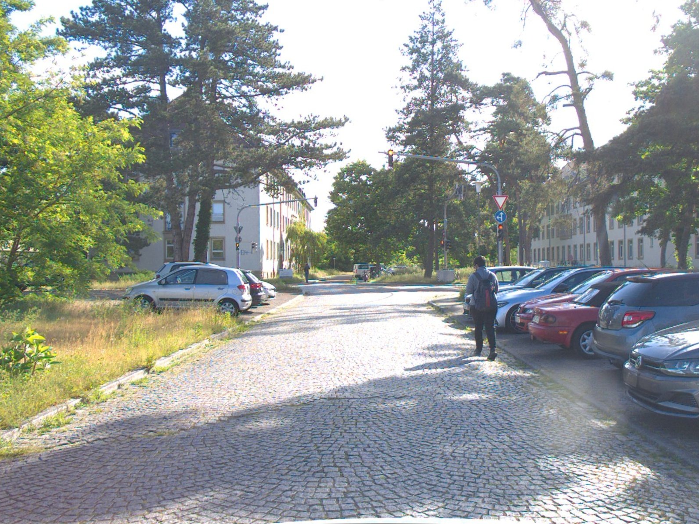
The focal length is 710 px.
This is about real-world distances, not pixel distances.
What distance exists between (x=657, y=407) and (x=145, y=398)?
227 inches

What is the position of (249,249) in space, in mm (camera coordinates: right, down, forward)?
(-9892, -1225, 70275)

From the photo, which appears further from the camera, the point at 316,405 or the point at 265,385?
the point at 265,385

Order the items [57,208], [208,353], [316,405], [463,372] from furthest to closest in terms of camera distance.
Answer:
[57,208], [208,353], [463,372], [316,405]

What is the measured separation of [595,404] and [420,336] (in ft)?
23.0

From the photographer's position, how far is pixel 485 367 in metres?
10.7

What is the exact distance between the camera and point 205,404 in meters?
7.98

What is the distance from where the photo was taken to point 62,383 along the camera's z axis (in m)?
8.55

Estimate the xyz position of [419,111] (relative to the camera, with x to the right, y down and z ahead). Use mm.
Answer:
(6314, -12973, 63520)

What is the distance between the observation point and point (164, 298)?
21042 millimetres

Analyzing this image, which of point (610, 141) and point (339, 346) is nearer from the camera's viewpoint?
point (339, 346)

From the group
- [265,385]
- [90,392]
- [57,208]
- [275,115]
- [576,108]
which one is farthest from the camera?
[275,115]

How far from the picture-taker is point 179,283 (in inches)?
835

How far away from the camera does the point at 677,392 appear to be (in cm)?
650

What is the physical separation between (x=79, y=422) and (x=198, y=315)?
421 inches

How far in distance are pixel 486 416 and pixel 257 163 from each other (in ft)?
112

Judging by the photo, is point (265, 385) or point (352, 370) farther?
point (352, 370)

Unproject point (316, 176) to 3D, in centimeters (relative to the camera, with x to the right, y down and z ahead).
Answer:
(-189, -475, 4109)

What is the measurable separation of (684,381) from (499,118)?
183 feet

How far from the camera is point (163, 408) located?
26.2ft

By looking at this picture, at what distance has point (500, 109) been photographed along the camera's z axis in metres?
60.2

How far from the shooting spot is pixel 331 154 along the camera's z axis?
45159mm

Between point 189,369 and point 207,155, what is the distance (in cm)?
2868
